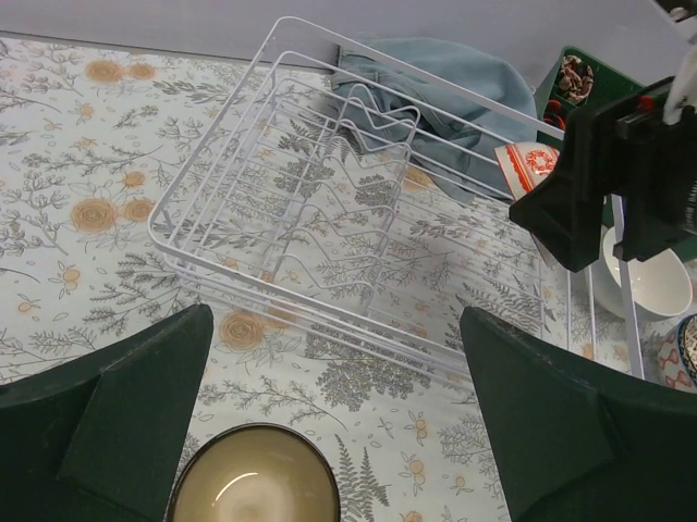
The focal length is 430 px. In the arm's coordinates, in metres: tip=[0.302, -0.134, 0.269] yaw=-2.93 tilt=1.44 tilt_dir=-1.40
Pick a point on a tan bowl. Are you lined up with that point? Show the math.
Tan bowl: pixel (259, 472)
Going straight down, the gripper lands at: (263, 423)
Gap right in the image ≈ 0.006 m
Gap up in the image ≈ -0.027 m
Image right, in the arm's axes = (cos(yaw), sin(yaw)) = (cos(-2.93), sin(-2.93)) = (-0.978, -0.210)
Image up, in the arm's axes = (-sin(yaw), cos(yaw)) = (0.210, -0.978)
Move = gap right × image right + gap up × image up = 0.006 × (-0.978, -0.210) + (-0.027) × (0.210, -0.978) = (-0.012, 0.025) m
Goal = tip + move = (0.302, -0.134) + (-0.012, 0.025) = (0.290, -0.109) m
Distance to move = √((-0.012)² + 0.025²) = 0.028 m
Lined up (within 0.02 m)? 0.028 ≥ 0.02, so no
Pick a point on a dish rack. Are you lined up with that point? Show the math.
Dish rack: pixel (298, 218)
Going straight down, the gripper lands at: (263, 423)
Gap right in the image ≈ 0.022 m
Gap up in the image ≈ 0.223 m
Image right, in the arm's axes = (cos(yaw), sin(yaw)) = (cos(-2.93), sin(-2.93)) = (-0.978, -0.210)
Image up, in the arm's axes = (-sin(yaw), cos(yaw)) = (0.210, -0.978)
Move = gap right × image right + gap up × image up = 0.022 × (-0.978, -0.210) + 0.223 × (0.210, -0.978) = (0.025, -0.223) m
Goal = tip + move = (0.302, -0.134) + (0.025, -0.223) = (0.327, -0.357) m
Distance to move = √(0.025² + (-0.223)²) = 0.224 m
Lined up (within 0.02 m)? 0.224 ≥ 0.02, so no
